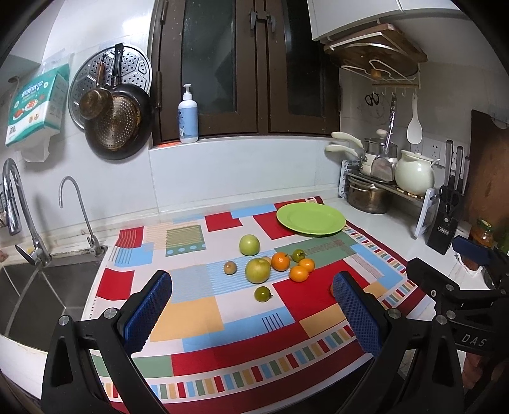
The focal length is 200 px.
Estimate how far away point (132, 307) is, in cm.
6.9
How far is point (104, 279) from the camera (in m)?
0.34
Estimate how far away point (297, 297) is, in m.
0.33
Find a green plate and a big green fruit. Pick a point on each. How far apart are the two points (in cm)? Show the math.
Green plate: at (313, 219), depth ≈ 60.9 cm
Big green fruit: at (250, 245), depth ≈ 43.8 cm
Gap in the image plane ≈ 21.0 cm
Depth gap = 60.9 − 43.8 = 17.1 cm
Distance = √(gap in the image plane² + depth gap²) = √(21.0² + 17.1²) = 27.1 cm
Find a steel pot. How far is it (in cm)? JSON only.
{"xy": [365, 196], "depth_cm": 64.1}
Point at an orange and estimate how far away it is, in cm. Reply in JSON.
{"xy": [280, 260], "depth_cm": 38.7}
